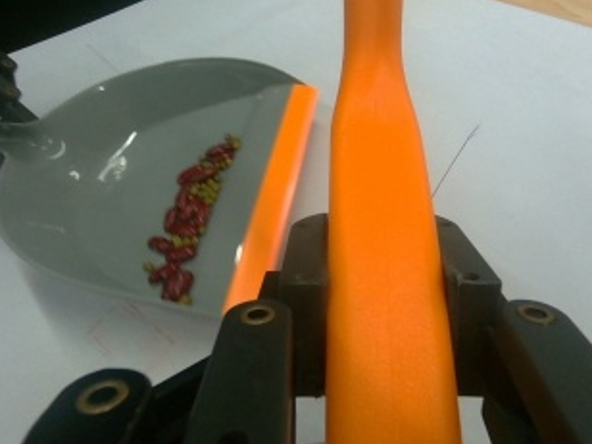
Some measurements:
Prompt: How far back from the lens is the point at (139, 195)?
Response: 0.273 metres

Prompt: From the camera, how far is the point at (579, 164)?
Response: 0.232 metres

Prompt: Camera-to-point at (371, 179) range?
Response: 0.093 metres

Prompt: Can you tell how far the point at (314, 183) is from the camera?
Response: 0.259 metres

